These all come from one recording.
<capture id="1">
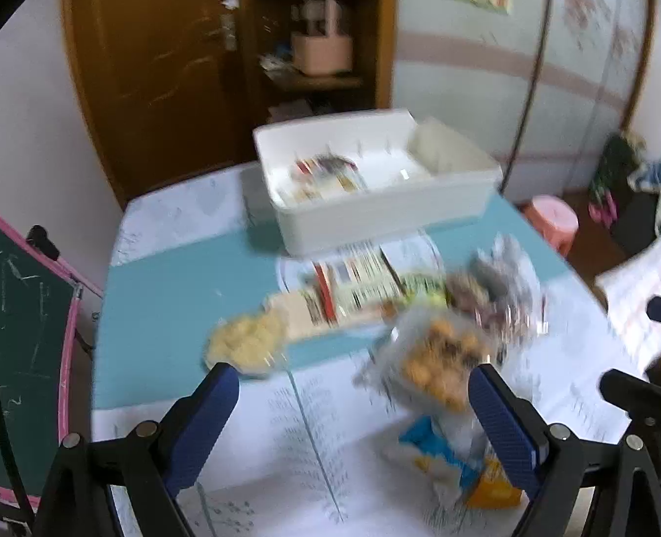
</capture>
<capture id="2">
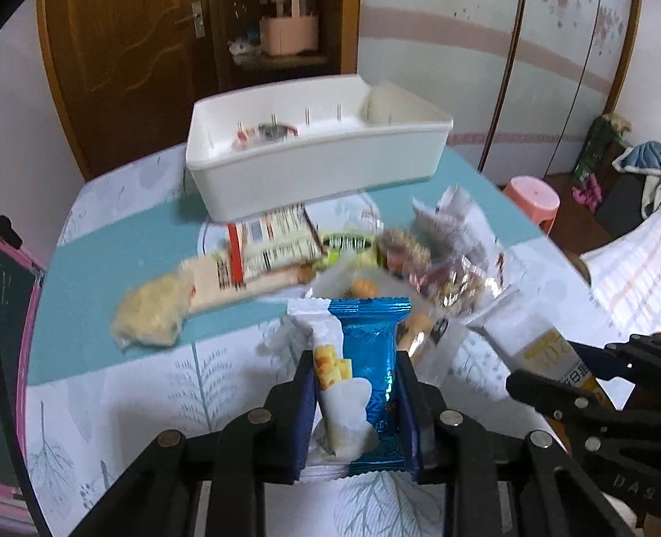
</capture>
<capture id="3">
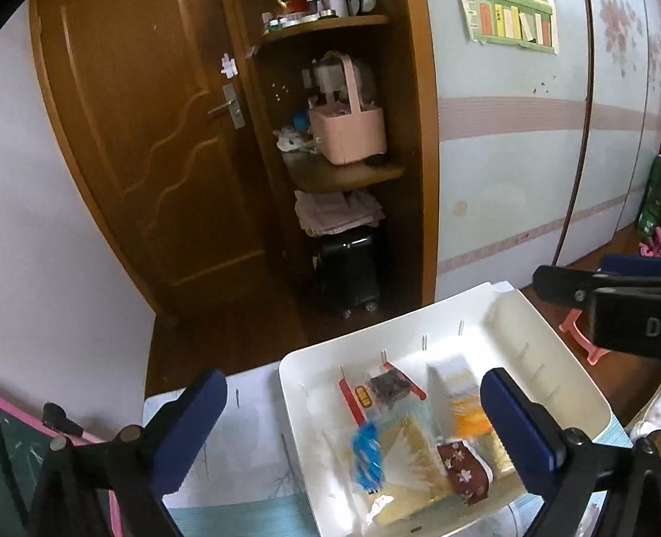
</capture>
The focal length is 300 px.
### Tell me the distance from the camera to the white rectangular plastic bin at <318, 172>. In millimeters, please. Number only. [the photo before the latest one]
321

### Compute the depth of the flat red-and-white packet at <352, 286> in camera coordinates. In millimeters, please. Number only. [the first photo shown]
307

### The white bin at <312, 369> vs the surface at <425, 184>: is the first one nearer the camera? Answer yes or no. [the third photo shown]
yes

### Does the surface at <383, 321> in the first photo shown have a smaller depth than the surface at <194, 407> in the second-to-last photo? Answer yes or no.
no

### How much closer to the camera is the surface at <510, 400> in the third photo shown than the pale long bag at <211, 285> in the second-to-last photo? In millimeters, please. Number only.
181

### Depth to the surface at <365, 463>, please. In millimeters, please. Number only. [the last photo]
259

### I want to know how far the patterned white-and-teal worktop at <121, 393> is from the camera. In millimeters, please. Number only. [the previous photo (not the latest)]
202

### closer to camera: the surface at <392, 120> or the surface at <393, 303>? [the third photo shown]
surface at <392, 120>

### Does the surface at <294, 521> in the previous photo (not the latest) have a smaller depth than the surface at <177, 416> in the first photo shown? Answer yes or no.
no

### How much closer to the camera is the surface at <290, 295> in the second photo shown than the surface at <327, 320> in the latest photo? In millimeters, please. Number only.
1085

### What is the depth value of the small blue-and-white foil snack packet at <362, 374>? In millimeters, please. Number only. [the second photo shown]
103

